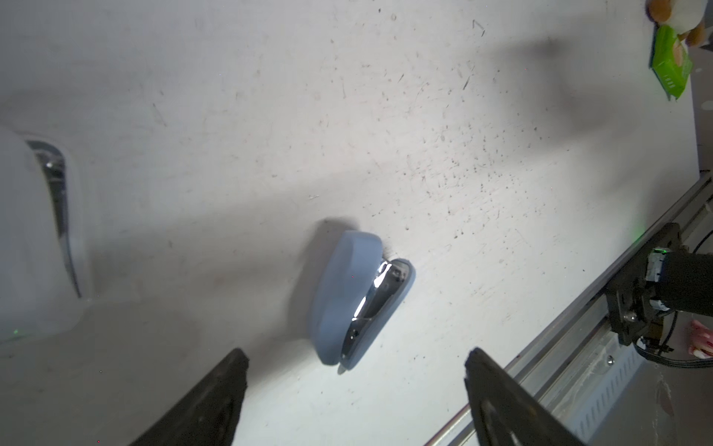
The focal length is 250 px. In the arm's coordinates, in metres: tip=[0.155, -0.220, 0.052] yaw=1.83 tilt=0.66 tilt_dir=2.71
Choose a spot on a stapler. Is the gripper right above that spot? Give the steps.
Stapler: at (358, 301)
Where the gripper would land: (329, 337)
Offset right in the image ~ 0.013 m
Offset up in the image ~ 0.015 m
Image right, in the arm's axes = (cos(yaw), sin(yaw)) = (cos(1.83), sin(1.83)) = (-0.256, 0.967)
Image up, in the arm's axes = (-sin(yaw), cos(yaw)) = (-0.967, -0.256)
Move = offset right * image right + offset up * image up = 0.013 * (-0.256, 0.967) + 0.015 * (-0.967, -0.256) = (-0.018, 0.009) m
Goal = tip + move = (0.155, -0.220) + (-0.018, 0.009) = (0.137, -0.211) m
Distance to move = sqrt((-0.018)**2 + 0.009**2) = 0.02012 m
Lined up (within 0.02 m)? 0.02012 >= 0.02, so no
